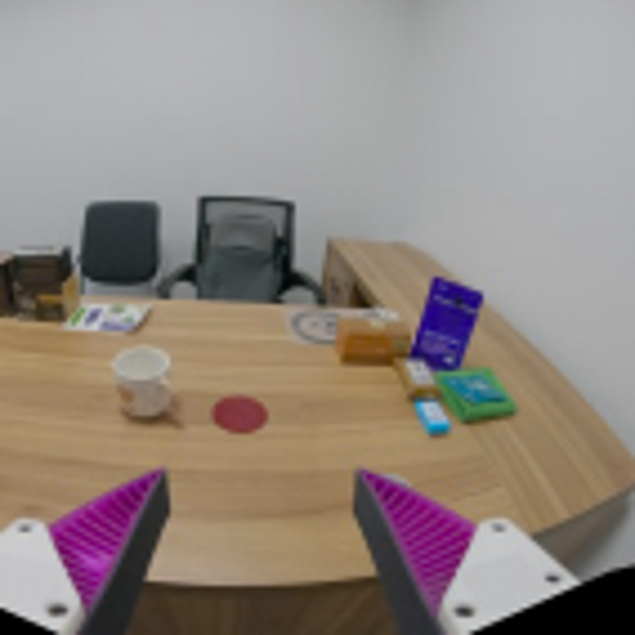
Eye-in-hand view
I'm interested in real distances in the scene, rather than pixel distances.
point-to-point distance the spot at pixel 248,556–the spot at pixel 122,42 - 212.9 cm
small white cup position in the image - 149,382
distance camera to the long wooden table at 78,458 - 45.8 cm
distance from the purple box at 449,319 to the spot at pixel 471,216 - 82.3 cm
